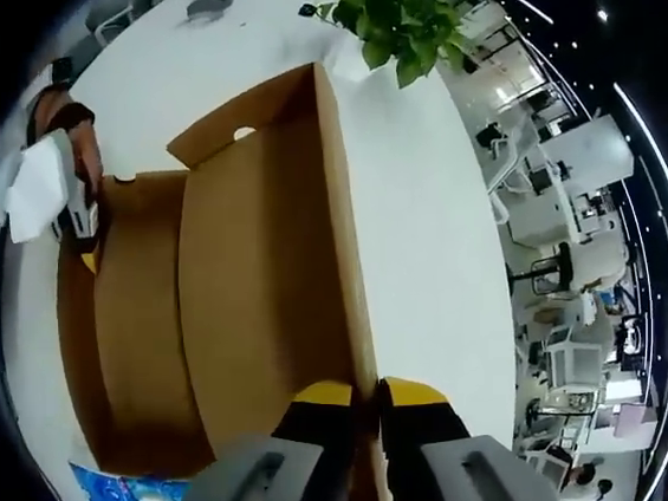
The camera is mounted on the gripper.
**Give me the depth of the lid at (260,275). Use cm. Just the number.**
15

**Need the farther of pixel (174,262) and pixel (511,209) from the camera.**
pixel (511,209)

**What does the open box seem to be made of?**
Brown cardboard

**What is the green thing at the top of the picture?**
It is a leafy green plant.

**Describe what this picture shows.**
A gripper with yellow-tipped jaws is at the edge of an open cardboard box on a white table, with another gripper on the left, a leafy plant at the top and an office-like room in the background.

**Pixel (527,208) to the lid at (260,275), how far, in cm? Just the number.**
308

